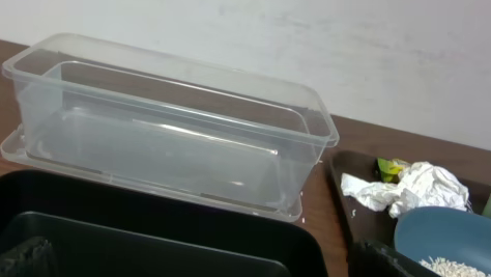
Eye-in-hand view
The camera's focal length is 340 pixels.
Image up/down needed from the gripper's centerline for the black tray at x=165, y=259	Down.
required lateral move for the black tray at x=165, y=259	Left.
the black tray at x=165, y=259 forward separation from the fingertips along the approach axis	13.7 centimeters.
